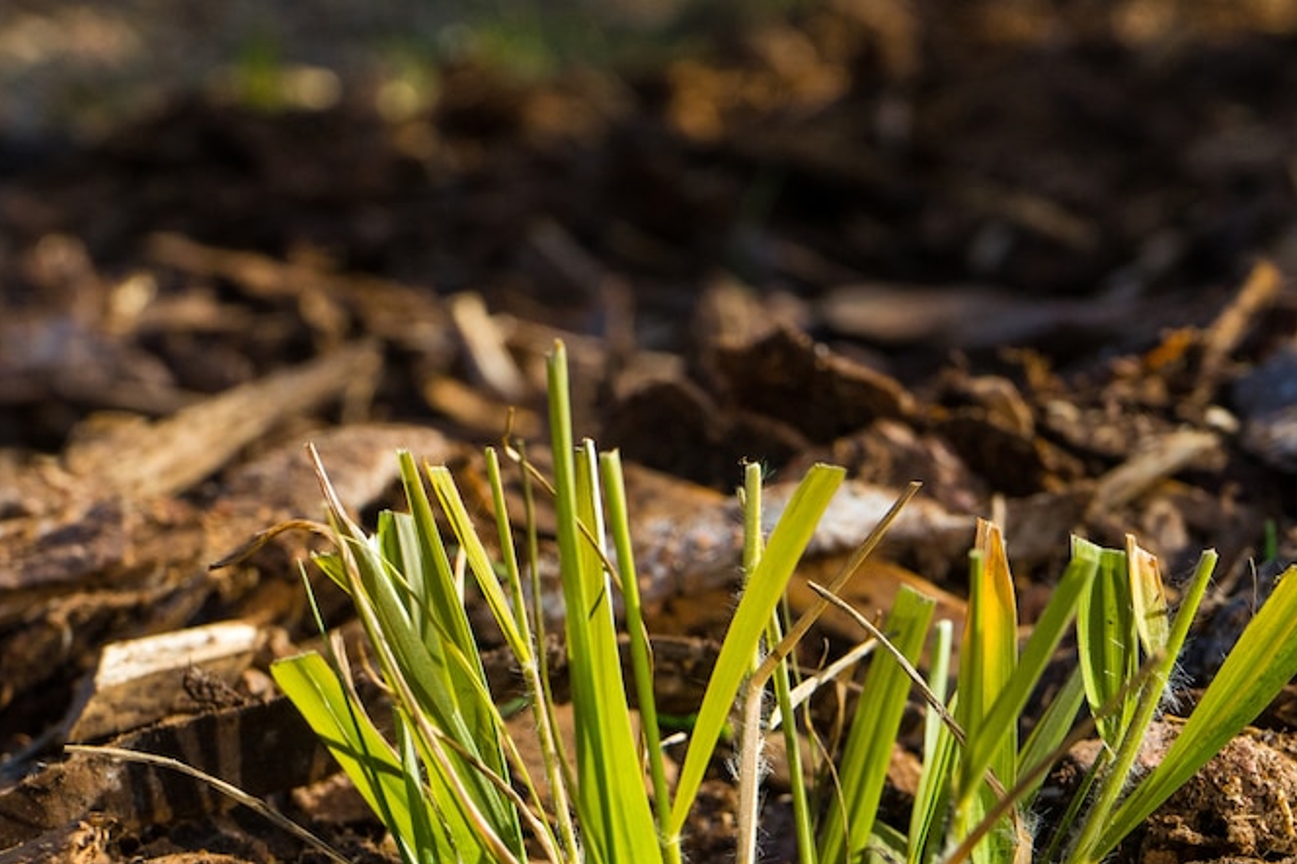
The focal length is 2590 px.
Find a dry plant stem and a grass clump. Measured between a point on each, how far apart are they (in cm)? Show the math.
Dry plant stem: at (746, 771), depth: about 39.3 cm
Grass clump: at (627, 808), depth: about 38.6 cm
Offset in the image plane: about 1.9 cm
Depth offset = 39.3 - 38.6 = 0.7 cm
Straight-line distance = sqrt(offset in the image plane^2 + depth offset^2) = sqrt(1.9^2 + 0.7^2) = 2.0 cm
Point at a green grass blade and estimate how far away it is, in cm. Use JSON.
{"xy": [617, 779], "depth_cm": 38.3}
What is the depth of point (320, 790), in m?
0.495
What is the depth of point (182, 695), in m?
0.509
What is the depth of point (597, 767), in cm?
38.2
